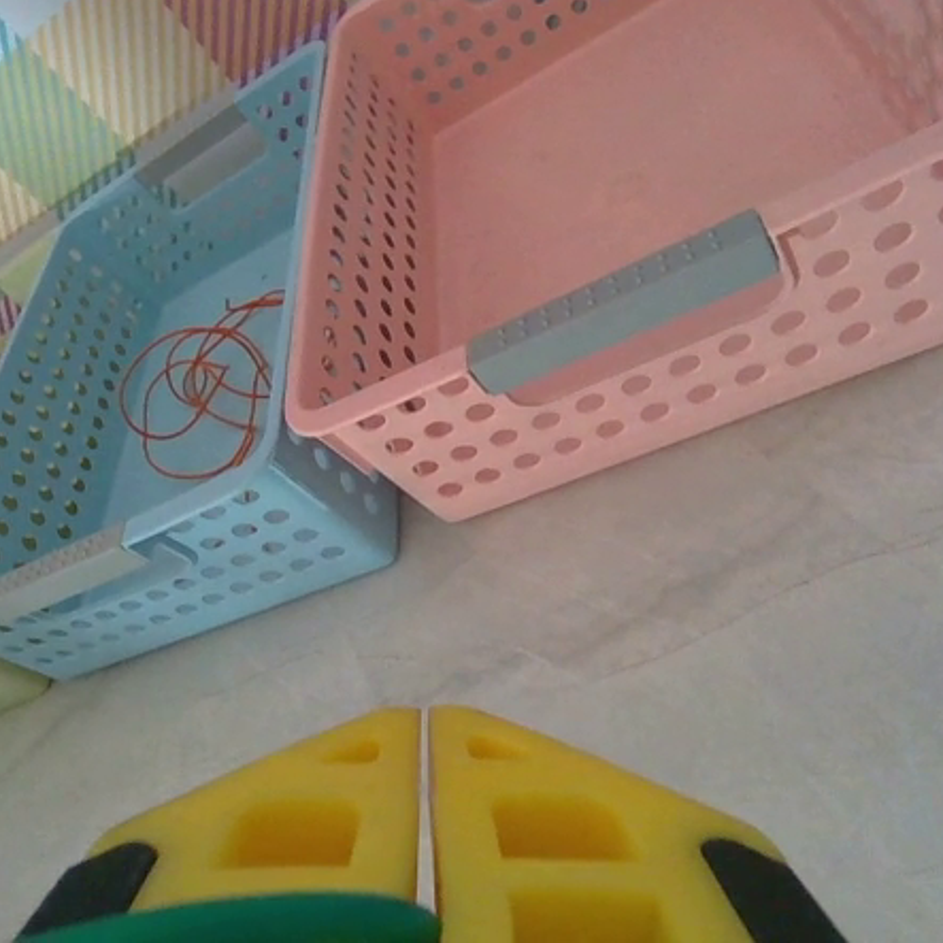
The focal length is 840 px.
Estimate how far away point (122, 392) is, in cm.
49.9
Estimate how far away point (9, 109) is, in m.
0.525
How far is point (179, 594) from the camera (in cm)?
32.3
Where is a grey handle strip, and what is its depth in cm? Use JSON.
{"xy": [669, 284], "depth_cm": 20.1}
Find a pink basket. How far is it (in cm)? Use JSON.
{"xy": [869, 107], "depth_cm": 29.8}
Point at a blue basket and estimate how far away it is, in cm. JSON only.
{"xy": [69, 560], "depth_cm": 28.4}
